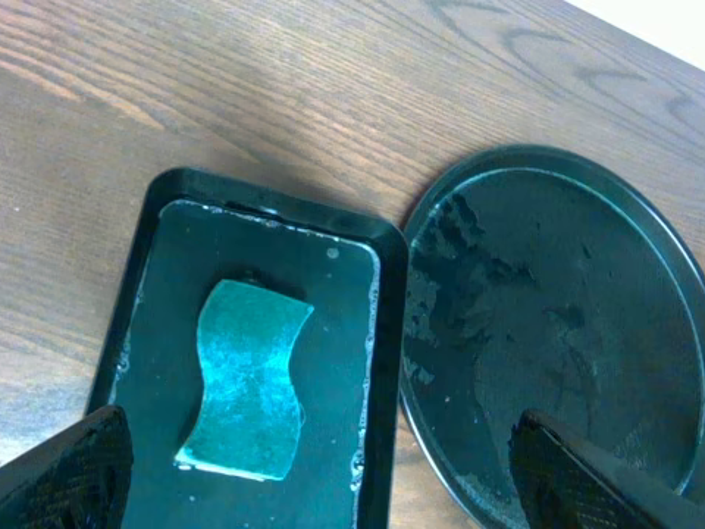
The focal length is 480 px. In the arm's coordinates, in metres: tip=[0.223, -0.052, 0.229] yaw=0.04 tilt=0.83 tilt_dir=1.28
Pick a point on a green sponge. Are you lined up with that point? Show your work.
Green sponge: pixel (241, 443)
Spot straight below the gripper: (205, 423)
Offset right in the image ~ 0.023 m
Offset up in the image ~ -0.011 m
Image right, in the arm's axes = (cos(yaw), sin(yaw)) = (cos(0.04), sin(0.04)) = (0.999, 0.040)
Image up, in the arm's axes = (-sin(yaw), cos(yaw)) = (-0.040, 0.999)
Move = offset right * image right + offset up * image up = 0.023 * (0.999, 0.040) + (-0.011) * (-0.040, 0.999) = (0.023, -0.010) m
Goal = tip + move = (0.223, -0.052) + (0.023, -0.010) = (0.246, -0.062) m
Distance to move = sqrt(0.023**2 + (-0.010)**2) = 0.025 m
Lined up (within 0.02 m)? 0.025 >= 0.02, so no
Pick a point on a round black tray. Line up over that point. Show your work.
Round black tray: pixel (564, 321)
Spot straight below the gripper: (205, 423)
Offset right in the image ~ 0.309 m
Offset up in the image ~ 0.088 m
Image right, in the arm's axes = (cos(yaw), sin(yaw)) = (cos(0.04), sin(0.04)) = (0.999, 0.040)
Image up, in the arm's axes = (-sin(yaw), cos(yaw)) = (-0.040, 0.999)
Move = offset right * image right + offset up * image up = 0.309 * (0.999, 0.040) + 0.088 * (-0.040, 0.999) = (0.305, 0.100) m
Goal = tip + move = (0.223, -0.052) + (0.305, 0.100) = (0.528, 0.048) m
Distance to move = sqrt(0.305**2 + 0.100**2) = 0.321 m
Lined up already (within 0.02 m)? 0.321 >= 0.02, so no
